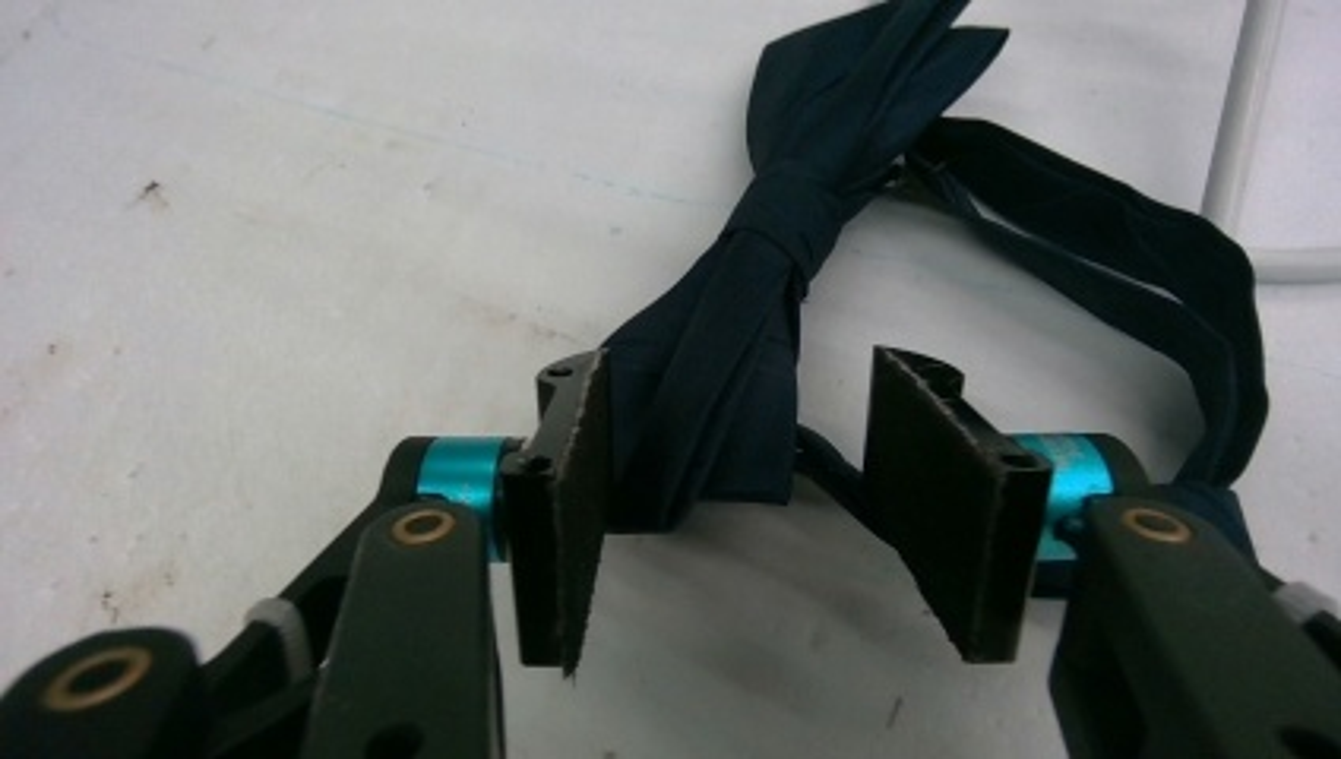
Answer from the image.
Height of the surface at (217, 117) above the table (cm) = 0
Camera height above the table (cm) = 12
